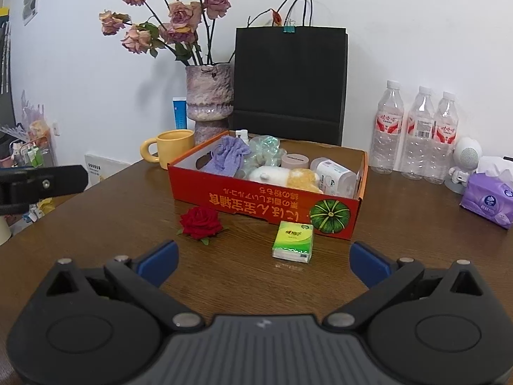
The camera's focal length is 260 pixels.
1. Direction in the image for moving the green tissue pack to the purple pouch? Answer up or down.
Up.
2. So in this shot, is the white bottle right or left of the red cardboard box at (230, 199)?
Right.
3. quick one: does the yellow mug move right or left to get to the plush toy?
Right.
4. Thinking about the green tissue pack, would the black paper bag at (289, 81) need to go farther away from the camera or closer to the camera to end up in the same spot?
Closer.
